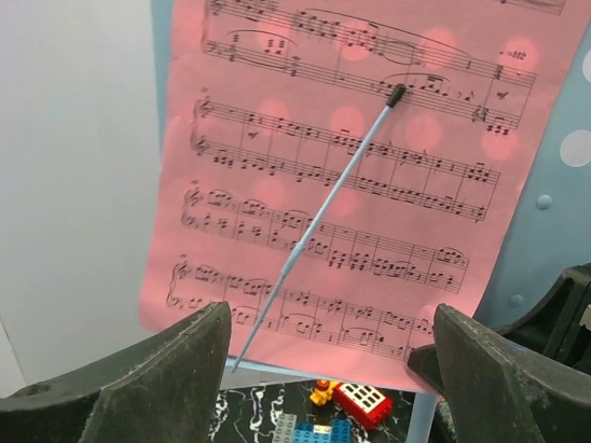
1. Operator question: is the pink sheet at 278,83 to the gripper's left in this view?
Yes.
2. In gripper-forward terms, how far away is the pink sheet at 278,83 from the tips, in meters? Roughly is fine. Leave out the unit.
0.14
